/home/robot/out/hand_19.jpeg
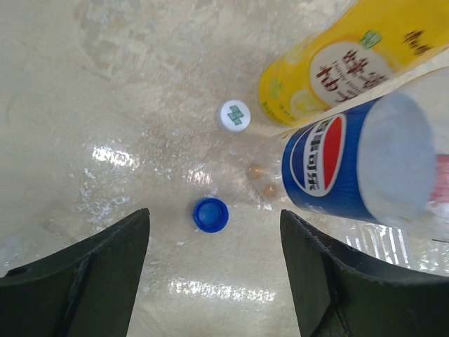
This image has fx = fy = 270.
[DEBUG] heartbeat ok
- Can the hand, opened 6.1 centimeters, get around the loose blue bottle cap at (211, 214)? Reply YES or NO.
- YES
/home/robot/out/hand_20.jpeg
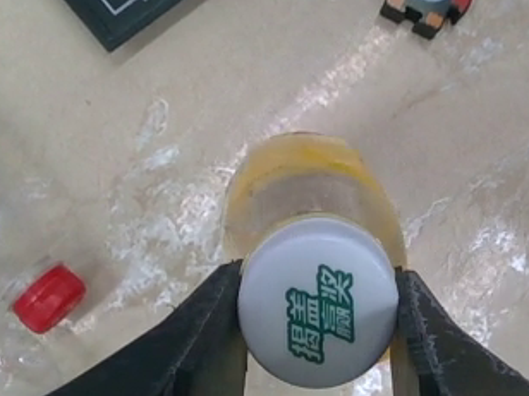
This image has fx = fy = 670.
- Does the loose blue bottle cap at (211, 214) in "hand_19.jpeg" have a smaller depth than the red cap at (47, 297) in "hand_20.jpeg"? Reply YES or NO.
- YES
